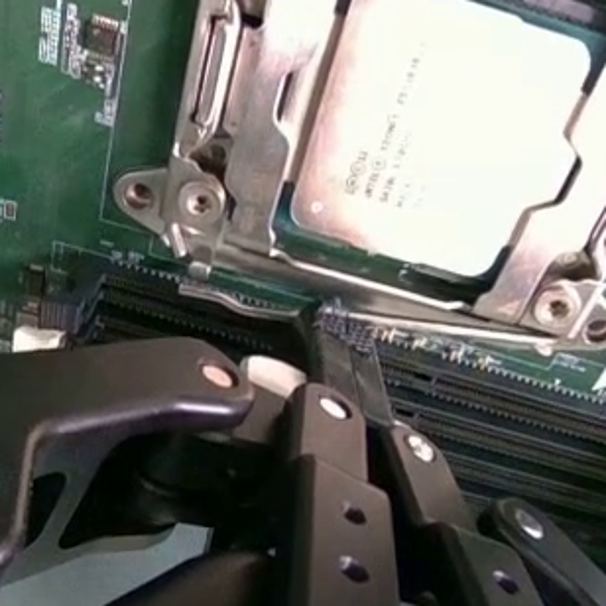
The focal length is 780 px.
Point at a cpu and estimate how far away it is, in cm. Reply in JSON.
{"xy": [437, 126], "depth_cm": 12.7}
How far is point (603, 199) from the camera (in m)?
0.132
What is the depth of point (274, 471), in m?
0.110
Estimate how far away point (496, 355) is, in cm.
16.2
